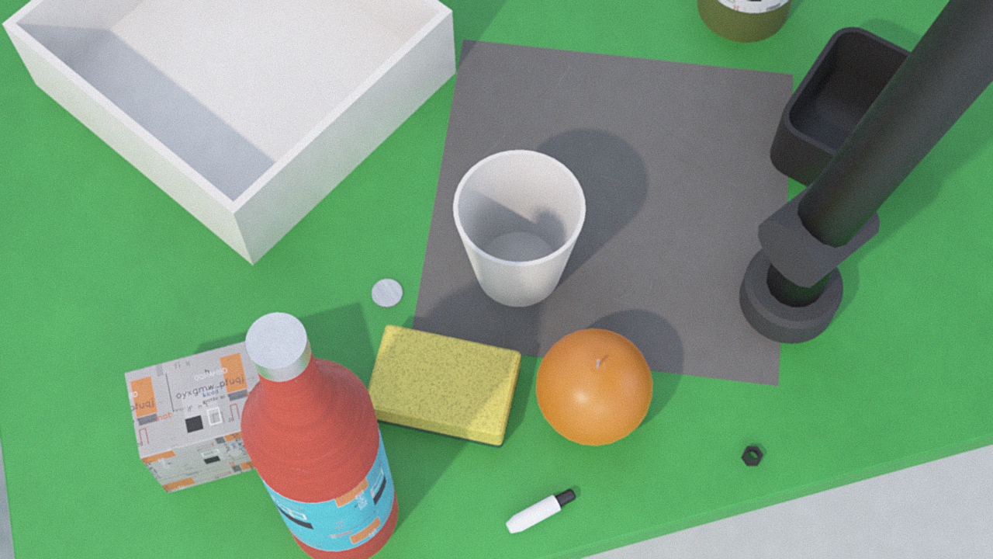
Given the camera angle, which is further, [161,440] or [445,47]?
[445,47]

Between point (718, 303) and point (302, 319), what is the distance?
0.308 m

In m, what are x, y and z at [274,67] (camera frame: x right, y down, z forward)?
(-0.180, -0.171, 1.090)

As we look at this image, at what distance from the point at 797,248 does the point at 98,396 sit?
1.653 ft

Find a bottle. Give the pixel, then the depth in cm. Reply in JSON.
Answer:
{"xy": [316, 445], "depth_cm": 73.1}

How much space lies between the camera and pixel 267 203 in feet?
3.195

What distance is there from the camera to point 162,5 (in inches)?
44.03

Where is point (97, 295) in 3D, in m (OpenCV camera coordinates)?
(-0.298, 0.012, 1.006)

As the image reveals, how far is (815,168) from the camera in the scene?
3.328ft

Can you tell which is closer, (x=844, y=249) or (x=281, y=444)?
(x=281, y=444)

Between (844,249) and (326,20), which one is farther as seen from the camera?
(326,20)

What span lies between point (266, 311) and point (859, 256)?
1.465ft

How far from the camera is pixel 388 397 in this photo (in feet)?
3.073

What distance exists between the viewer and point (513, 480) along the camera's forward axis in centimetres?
94.2

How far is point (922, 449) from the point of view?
3.114 feet

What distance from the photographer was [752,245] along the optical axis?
1019 millimetres

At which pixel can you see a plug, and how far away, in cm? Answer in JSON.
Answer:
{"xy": [540, 511], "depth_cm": 92.0}

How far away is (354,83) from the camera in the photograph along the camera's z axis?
1.083 meters

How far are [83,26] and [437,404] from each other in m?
0.436
